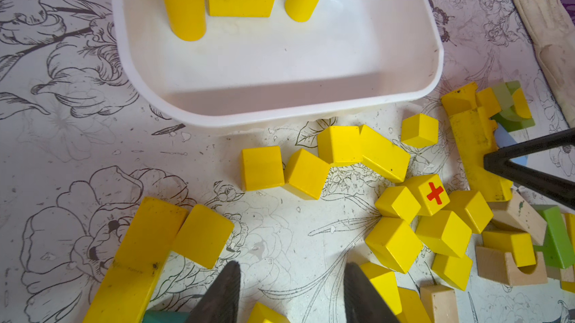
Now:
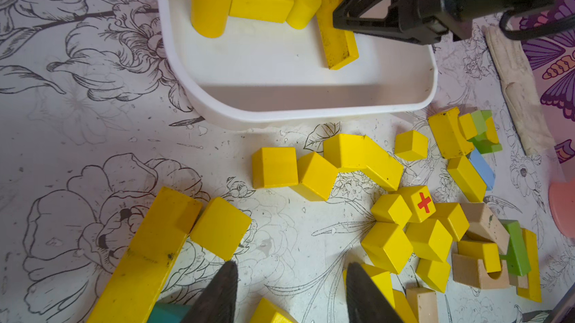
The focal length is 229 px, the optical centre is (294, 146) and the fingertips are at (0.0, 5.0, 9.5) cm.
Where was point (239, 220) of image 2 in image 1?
[220, 226]
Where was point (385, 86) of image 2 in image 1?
[387, 73]
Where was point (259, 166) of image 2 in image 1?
[242, 169]
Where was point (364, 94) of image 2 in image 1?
[363, 84]
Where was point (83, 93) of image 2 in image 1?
[67, 111]
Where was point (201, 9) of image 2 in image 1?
[174, 14]
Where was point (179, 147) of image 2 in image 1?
[163, 155]
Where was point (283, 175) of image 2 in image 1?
[267, 176]
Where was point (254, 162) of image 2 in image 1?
[240, 164]
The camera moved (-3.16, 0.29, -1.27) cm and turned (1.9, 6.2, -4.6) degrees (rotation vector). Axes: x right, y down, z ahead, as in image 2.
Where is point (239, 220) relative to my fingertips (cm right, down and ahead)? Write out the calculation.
In image 1: (220, 226)
Lens distortion: small
Corrected for the turn = (220, 226) rotated by (-1.9, -6.2, 4.6) degrees = (183, 231)
Shift in x = 183 − 239 = -56 px
Pixels from centre = 183 − 294 = -111 px
Depth = (focal length × move right − pixels from centre × move ahead) / shift = (229 × (-3.16) − (-111) × (-1.27)) / (-56) = (-723.64 − 140.97) / (-56) = -864.61 / (-56) = 15.4 cm
Right of the camera ≈ -3.7 cm
Down from the camera ≈ 4.7 cm
Offset = (right, down, depth) − fingertips = (-3.7, 4.7, 15.4) − (0.0, 5.0, 9.5) = (-3.7, -0.3, 5.9) cm
Would closing now pinch that exact spot? no
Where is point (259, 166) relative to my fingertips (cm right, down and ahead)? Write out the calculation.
In image 1: (242, 169)
Lens distortion: small
Corrected for the turn = (242, 169) rotated by (-1.9, -6.2, 4.6) degrees = (213, 172)
Shift in x = 213 − 259 = -46 px
Pixels from centre = 213 − 294 = -81 px
Depth = (focal length × move right − pixels from centre × move ahead) / shift = (229 × (-3.16) − (-81) × (-1.27)) / (-46) = (-723.64 − 102.87) / (-46) = -826.51 / (-46) = 18.0 cm
Right of the camera = (x − centre x) × depth / focal length = (259 − 294) × 18.0 / 229 = -2.8 cm
Down from the camera = (y − centre y) × depth / focal length = (166 − 146) × 18.0 / 229 = 1.6 cm
Offset = (right, down, depth) − fingertips = (-2.8, 1.6, 18.0) − (0.0, 5.0, 9.5) = (-2.8, -3.4, 8.5) cm
Would closing now pinch that exact spot? no
